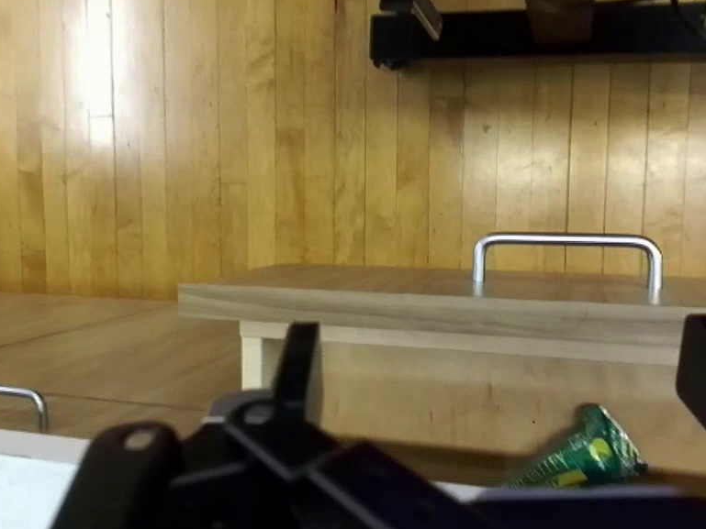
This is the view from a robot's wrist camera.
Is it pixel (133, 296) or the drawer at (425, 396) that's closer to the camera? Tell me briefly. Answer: the drawer at (425, 396)
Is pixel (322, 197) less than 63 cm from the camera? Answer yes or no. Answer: No
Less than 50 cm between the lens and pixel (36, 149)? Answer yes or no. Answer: No
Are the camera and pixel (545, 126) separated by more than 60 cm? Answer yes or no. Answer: Yes
